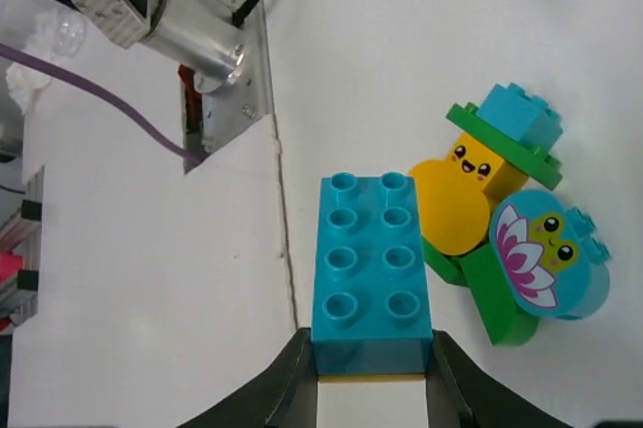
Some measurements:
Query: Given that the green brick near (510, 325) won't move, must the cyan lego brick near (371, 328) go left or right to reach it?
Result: right
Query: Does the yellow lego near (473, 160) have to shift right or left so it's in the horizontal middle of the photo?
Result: left
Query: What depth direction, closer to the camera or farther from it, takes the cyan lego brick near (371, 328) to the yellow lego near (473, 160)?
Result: farther
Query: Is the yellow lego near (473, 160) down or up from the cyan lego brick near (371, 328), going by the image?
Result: up
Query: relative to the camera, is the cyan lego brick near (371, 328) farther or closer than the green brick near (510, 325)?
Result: closer
